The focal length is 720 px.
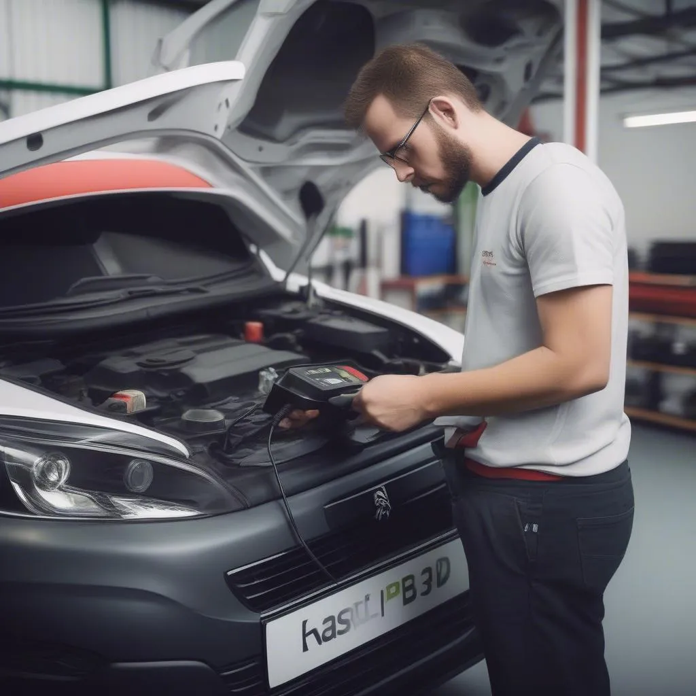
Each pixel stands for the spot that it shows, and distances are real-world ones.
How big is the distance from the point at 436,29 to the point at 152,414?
53.5 inches

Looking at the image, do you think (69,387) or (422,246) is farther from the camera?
(422,246)

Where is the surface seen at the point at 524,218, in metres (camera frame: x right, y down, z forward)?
(0.27, -0.20, 1.10)

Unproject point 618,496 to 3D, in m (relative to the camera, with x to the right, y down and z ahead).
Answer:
(0.46, 0.25, 1.22)

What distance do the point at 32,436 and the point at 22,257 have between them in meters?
0.77

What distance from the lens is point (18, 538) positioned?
1198 mm

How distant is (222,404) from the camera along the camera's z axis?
1.77 meters

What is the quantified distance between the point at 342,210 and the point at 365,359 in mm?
5754

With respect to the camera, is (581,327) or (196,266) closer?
(581,327)

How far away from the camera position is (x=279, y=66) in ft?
6.73

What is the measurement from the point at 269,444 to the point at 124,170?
110 centimetres

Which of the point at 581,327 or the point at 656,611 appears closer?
the point at 581,327

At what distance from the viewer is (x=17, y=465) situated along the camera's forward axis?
1.25 meters

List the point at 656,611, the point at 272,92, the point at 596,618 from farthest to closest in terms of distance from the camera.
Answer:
the point at 656,611
the point at 272,92
the point at 596,618

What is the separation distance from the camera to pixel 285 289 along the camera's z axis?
2.46 m

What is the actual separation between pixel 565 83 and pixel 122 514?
228 centimetres

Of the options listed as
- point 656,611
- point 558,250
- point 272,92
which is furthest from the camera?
point 656,611

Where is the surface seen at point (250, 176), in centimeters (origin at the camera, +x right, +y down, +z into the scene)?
(-31, -54, 227)

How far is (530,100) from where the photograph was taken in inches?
100

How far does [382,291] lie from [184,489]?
5.86m

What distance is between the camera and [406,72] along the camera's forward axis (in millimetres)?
1187

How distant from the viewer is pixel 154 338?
2104mm

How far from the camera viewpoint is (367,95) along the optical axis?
1.24m
